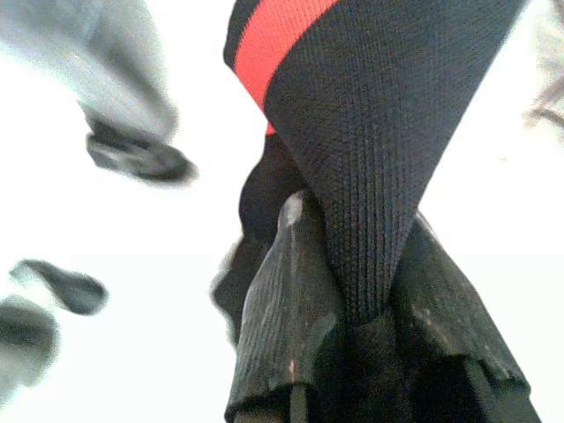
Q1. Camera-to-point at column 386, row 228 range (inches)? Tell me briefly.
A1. Roughly 2.4 inches from the viewpoint.

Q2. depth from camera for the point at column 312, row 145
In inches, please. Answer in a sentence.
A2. It's about 2.6 inches away.

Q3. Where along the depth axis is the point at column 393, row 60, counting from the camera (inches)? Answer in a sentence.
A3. I'd estimate 2.5 inches.

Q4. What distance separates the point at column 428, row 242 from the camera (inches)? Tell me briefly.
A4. Close to 2.5 inches.

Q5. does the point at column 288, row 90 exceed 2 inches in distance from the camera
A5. yes

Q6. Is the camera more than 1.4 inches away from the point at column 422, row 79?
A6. yes

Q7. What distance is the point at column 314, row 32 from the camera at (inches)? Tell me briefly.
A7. Looks like 2.8 inches.

